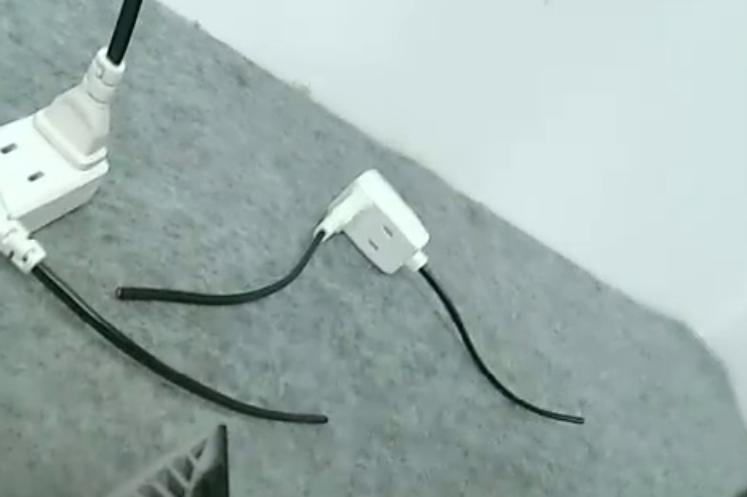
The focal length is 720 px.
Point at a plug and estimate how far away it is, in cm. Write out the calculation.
Position in the image: (367, 211)
Opposite edges: (338, 196), (423, 247)
Size in pixels = sqrt((423 - 338)^2 + (247 - 196)^2) = 99 px
Real size ≈ 5.1 cm
Depth = focal length * real size / size in pixels = 720 * 5.1 / 99 = 37.1 cm
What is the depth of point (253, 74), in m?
0.423
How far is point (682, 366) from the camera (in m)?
0.634
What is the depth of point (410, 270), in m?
0.406
